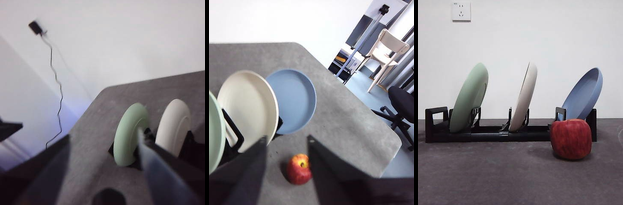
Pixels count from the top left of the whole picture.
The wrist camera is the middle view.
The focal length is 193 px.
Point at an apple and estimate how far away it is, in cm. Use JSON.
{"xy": [299, 169], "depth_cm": 48.8}
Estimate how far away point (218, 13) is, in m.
0.725
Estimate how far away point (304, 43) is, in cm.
124.2
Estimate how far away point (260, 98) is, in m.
0.479
